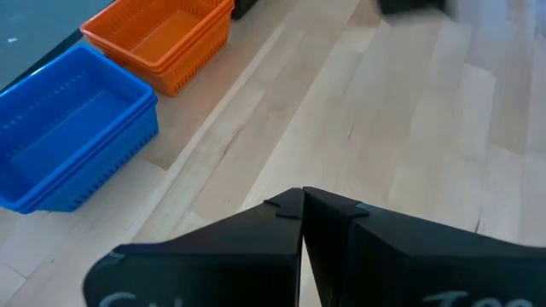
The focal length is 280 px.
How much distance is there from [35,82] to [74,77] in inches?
1.62

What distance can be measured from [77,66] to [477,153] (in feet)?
1.67

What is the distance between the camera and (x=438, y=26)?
48.7cm

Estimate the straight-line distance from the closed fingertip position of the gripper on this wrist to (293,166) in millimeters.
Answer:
220

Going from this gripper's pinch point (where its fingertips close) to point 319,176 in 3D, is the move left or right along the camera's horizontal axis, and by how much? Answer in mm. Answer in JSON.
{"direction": "right", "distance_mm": 41}

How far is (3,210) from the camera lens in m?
0.28

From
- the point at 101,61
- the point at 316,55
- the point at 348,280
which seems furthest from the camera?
the point at 316,55

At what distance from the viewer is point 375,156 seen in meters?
0.34

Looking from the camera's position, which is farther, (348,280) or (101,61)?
(101,61)

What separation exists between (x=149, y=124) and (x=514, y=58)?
57.0 cm

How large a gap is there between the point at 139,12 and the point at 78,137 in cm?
19.9

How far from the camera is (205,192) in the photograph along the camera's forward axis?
306 millimetres

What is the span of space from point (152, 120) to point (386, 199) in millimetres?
284

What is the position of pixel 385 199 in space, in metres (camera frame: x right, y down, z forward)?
(0.125, 0.049, 0.314)

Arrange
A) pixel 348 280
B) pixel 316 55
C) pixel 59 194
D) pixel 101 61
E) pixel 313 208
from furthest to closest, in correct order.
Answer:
1. pixel 316 55
2. pixel 101 61
3. pixel 59 194
4. pixel 313 208
5. pixel 348 280

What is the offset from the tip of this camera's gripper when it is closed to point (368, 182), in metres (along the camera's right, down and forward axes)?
(0.099, 0.012, 0.214)

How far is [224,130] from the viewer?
0.35m

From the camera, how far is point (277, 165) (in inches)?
12.94

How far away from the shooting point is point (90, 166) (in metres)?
0.27

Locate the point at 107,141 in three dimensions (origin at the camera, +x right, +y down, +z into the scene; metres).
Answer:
(-0.165, -0.014, 0.269)

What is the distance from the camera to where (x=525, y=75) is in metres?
0.43

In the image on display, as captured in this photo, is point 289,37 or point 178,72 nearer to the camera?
point 178,72

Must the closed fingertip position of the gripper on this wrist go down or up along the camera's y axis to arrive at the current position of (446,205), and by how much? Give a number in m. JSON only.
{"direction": "down", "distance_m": 0.038}

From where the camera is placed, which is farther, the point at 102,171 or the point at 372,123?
the point at 372,123

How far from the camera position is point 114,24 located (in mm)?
365

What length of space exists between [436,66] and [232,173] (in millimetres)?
365

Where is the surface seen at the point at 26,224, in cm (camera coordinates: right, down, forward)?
(-25.2, 7.0, 27.7)
